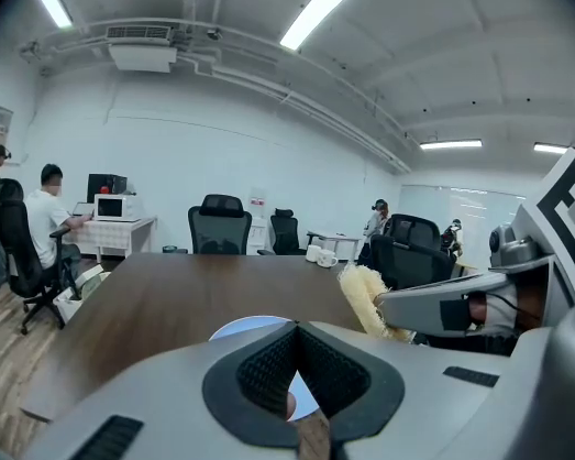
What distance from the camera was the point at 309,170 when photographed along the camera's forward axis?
357.9cm

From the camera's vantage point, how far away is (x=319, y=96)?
3083mm

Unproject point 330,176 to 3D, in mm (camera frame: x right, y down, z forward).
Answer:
(1025, -1303, 3880)

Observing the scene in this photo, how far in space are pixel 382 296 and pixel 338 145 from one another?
15.090ft

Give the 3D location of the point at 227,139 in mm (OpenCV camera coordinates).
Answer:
(-1071, -1613, 2706)

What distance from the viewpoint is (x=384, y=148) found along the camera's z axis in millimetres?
4103

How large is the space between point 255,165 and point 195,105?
1542 mm

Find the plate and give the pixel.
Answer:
[250,326]

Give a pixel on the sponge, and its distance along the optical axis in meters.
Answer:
[365,296], 0.131 meters

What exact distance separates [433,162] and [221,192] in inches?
262.32

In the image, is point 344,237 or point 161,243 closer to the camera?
point 161,243

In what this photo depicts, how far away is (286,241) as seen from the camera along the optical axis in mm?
2890

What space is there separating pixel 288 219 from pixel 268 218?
39.2cm

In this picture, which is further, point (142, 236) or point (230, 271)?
point (142, 236)

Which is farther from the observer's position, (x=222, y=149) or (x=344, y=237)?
(x=344, y=237)

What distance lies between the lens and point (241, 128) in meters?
2.798

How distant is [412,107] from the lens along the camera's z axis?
317.3cm

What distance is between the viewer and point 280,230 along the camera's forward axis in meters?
3.077

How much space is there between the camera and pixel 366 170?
4582 millimetres
